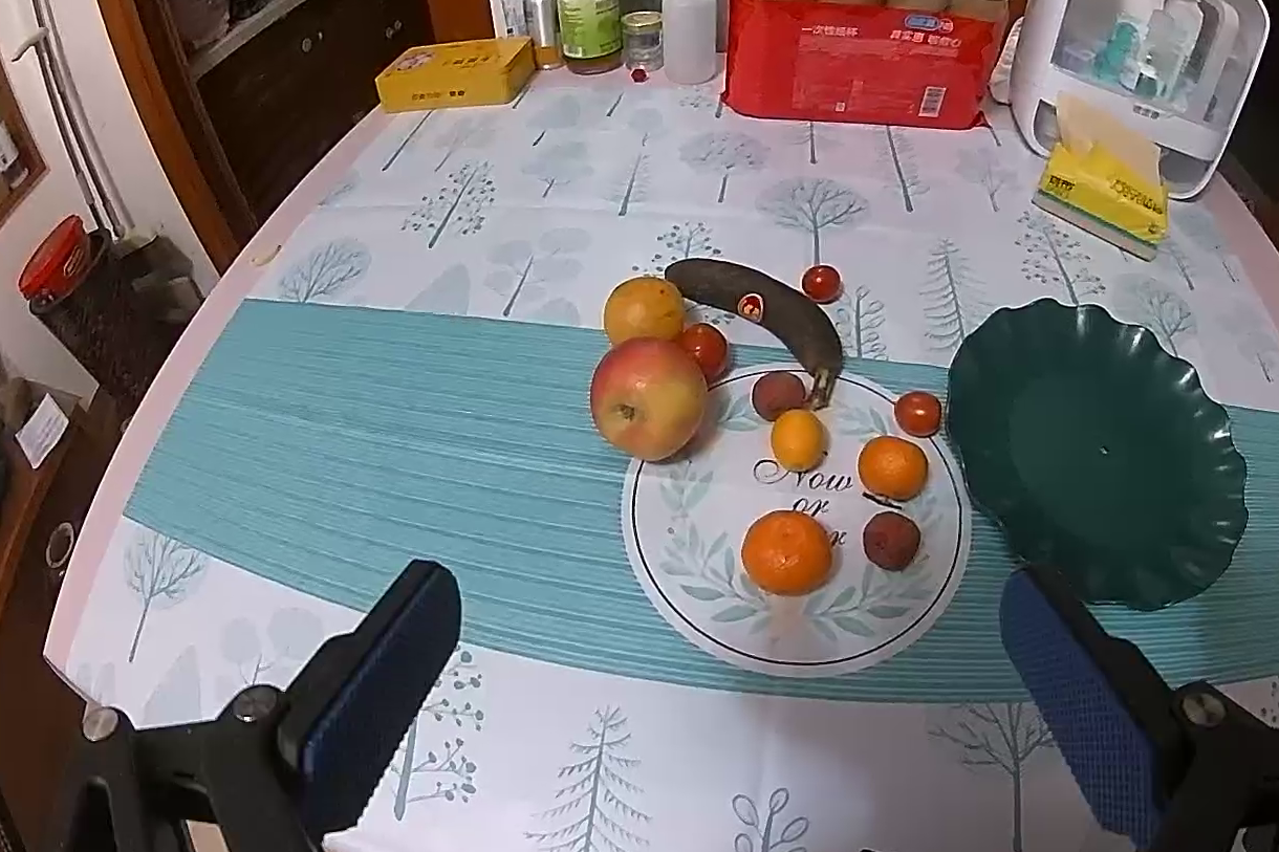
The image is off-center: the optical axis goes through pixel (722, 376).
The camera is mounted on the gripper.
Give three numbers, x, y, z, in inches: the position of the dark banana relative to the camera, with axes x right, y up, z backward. (0.7, 2.5, -17.2)
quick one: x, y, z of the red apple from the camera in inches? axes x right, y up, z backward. (-1.6, -0.2, -13.7)
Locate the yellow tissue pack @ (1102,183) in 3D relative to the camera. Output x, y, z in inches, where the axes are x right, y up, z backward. (14.1, 7.5, -20.2)
